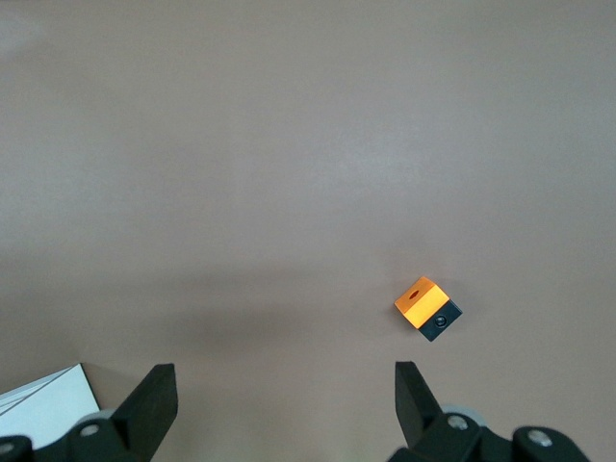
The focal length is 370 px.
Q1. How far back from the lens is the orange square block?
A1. ~23.2 in

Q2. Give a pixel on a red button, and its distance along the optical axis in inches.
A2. No red button in view

